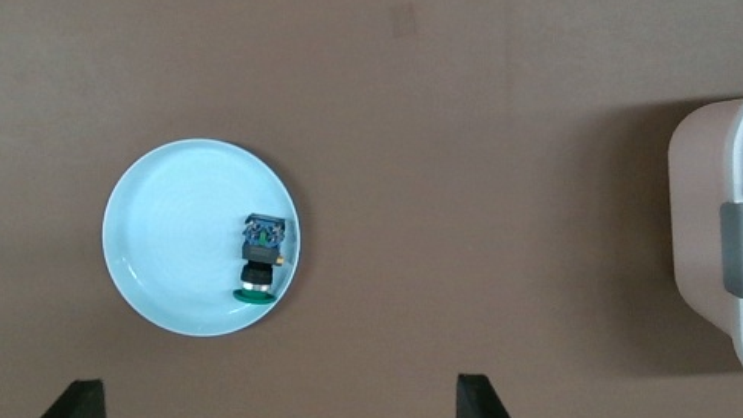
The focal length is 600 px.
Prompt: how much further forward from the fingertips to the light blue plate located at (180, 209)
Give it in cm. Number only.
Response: 39.8

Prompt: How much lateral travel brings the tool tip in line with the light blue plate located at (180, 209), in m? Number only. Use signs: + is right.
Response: -0.125

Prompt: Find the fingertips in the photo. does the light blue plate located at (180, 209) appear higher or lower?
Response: higher

